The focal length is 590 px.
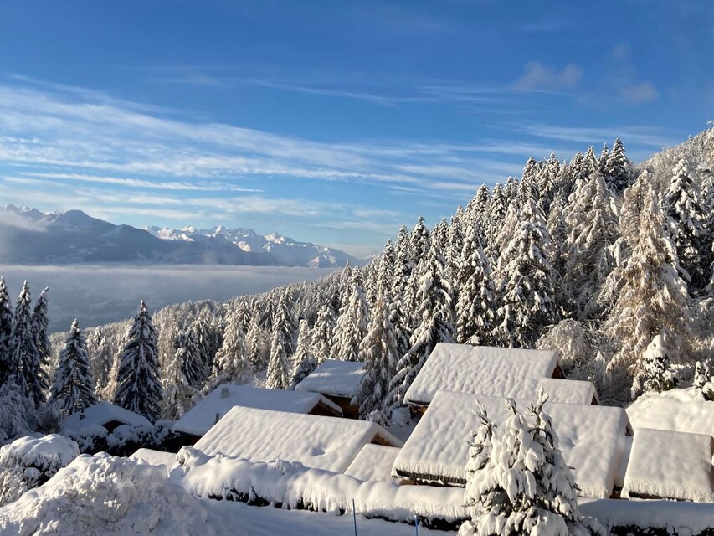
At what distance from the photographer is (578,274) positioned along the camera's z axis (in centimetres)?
4795

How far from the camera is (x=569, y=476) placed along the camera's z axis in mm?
10451

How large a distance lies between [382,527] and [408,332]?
1161 inches

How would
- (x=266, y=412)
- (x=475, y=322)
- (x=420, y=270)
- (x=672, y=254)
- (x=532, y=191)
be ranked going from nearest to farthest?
(x=266, y=412), (x=672, y=254), (x=475, y=322), (x=420, y=270), (x=532, y=191)

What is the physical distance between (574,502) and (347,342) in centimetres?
4699

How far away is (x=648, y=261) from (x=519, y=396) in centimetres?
1271

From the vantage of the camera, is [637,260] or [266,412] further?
[637,260]

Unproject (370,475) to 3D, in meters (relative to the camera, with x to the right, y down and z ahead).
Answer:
(0.48, 7.12, 20.61)

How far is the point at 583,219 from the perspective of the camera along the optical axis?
5213 centimetres

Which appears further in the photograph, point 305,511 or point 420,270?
point 420,270

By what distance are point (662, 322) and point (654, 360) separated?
3955mm

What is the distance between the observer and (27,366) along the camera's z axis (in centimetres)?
4683

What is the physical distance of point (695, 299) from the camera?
124 feet

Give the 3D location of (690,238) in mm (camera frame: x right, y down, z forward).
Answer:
(23663, -2120, 41106)

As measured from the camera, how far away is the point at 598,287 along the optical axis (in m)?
45.5

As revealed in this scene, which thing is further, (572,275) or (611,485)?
(572,275)

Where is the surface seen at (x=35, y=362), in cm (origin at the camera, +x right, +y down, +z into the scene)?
(-2537, 739, 4734)

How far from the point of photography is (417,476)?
18.0 meters

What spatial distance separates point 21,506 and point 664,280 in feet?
102

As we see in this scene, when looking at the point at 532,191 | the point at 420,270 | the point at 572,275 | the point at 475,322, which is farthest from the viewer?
the point at 532,191

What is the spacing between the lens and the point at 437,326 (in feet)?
124

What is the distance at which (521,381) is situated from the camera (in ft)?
85.9

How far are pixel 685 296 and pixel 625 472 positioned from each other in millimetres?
17414
